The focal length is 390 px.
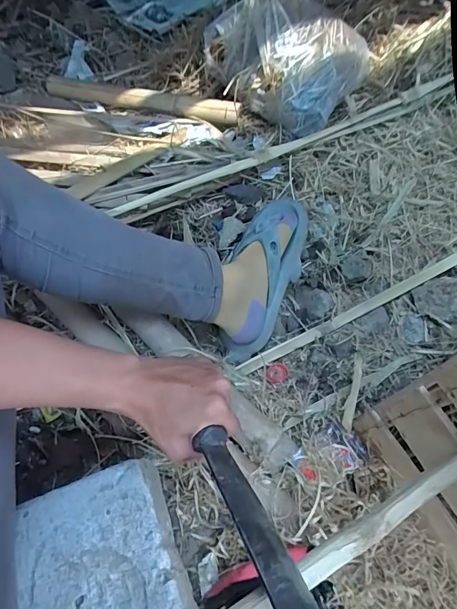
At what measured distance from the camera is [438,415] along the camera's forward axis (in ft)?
1.282

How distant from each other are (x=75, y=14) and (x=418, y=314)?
1165mm

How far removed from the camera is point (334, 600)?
1.488 feet

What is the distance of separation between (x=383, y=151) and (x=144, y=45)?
0.657 m

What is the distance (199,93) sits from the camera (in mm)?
912

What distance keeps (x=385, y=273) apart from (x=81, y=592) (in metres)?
0.636

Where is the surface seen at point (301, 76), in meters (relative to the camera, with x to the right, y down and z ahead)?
(0.139, -0.436, 0.741)

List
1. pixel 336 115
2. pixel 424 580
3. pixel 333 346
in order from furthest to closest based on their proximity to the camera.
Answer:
pixel 336 115
pixel 333 346
pixel 424 580

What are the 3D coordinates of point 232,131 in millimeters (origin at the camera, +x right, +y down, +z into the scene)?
(9, -378, 847)

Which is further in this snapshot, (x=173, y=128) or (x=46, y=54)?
(x=46, y=54)

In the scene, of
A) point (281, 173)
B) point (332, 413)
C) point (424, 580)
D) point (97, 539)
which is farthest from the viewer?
point (281, 173)

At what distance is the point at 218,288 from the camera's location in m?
0.554

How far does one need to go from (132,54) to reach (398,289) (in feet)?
2.852

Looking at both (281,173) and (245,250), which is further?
(281,173)

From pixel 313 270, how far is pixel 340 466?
0.334 m

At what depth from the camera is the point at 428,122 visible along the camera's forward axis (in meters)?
0.848

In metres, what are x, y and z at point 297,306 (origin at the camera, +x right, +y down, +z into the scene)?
(0.119, 0.004, 0.680)

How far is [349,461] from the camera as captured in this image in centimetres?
53.4

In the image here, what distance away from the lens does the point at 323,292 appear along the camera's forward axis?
67.6cm

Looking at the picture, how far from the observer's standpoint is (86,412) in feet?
1.823

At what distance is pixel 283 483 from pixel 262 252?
0.330 meters

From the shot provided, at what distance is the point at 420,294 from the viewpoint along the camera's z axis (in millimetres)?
692

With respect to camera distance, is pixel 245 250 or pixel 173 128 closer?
pixel 245 250
